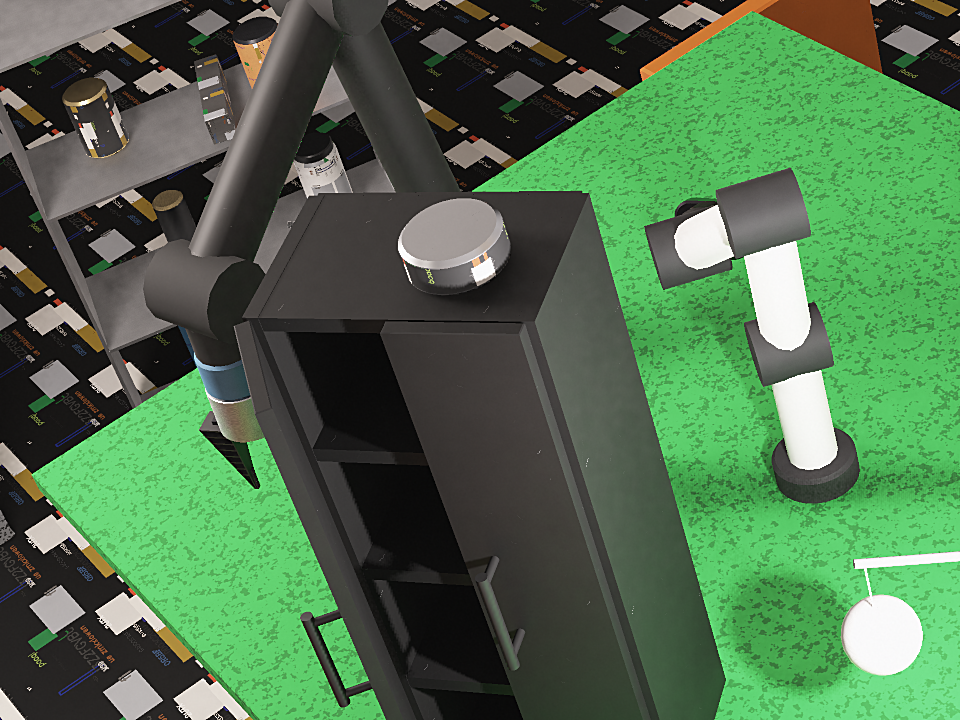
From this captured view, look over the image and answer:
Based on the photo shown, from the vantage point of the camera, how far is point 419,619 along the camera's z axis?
2.160 metres

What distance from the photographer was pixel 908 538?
7.634 ft

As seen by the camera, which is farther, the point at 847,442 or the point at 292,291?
the point at 847,442

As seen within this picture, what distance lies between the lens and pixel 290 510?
2592mm

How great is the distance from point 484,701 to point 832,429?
1.474ft

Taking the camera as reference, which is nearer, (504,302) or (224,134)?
(504,302)

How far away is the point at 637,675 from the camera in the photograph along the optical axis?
6.658ft

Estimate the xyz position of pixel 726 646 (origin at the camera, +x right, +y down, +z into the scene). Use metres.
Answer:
(0.241, 0.280, 2.281)

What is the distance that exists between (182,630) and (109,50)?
9.201ft

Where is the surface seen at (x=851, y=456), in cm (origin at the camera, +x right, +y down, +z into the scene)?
(37.9, 9.8, 238.5)

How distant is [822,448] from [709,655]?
0.286 meters

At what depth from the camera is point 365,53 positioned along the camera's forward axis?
91.71 inches

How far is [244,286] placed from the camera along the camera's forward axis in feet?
7.386

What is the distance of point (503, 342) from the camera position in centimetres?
177.2

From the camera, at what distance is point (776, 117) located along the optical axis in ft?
9.551

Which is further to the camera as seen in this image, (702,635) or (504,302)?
(702,635)

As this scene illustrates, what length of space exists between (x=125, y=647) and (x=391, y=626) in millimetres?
1647
